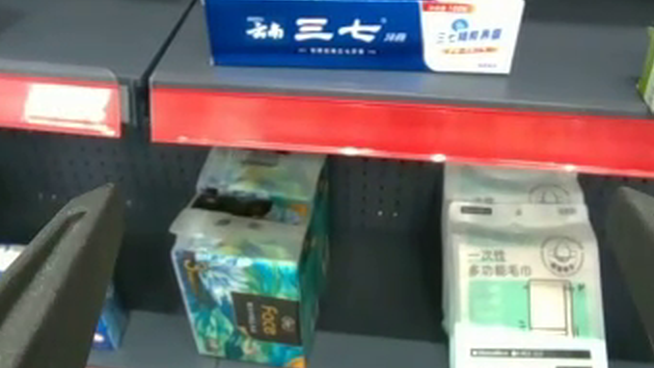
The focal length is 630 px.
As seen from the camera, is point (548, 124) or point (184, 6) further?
point (184, 6)

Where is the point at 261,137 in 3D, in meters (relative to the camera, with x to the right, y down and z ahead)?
(-0.047, -0.033, 0.471)

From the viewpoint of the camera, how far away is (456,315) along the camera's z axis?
71.5 cm

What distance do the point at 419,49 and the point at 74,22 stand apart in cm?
29.6

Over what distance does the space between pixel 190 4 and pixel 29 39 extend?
13.9 centimetres

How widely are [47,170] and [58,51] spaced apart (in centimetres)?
47.5

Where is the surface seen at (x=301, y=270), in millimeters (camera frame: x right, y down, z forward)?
(-24, 91, 646)

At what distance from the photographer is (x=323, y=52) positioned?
48.5 centimetres

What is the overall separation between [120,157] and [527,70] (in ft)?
1.983

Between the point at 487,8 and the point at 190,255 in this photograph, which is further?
the point at 190,255

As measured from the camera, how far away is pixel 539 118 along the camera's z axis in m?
0.447

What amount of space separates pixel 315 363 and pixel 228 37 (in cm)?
41.6

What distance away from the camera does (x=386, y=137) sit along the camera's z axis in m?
0.461

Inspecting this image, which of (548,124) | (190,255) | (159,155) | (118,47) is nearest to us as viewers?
(548,124)

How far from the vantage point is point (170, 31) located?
21.08 inches

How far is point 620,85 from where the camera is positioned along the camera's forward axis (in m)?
0.469

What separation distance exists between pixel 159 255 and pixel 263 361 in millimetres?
248

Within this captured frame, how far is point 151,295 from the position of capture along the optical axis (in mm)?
822

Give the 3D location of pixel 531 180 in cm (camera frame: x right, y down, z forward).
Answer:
(26.3, -0.3, 80.7)

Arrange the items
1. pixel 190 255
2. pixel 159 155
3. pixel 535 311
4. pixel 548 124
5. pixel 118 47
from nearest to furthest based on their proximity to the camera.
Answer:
pixel 548 124 < pixel 118 47 < pixel 190 255 < pixel 535 311 < pixel 159 155

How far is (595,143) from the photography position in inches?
17.63

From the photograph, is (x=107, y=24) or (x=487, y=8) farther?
(x=107, y=24)

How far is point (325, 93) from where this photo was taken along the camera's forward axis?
462mm
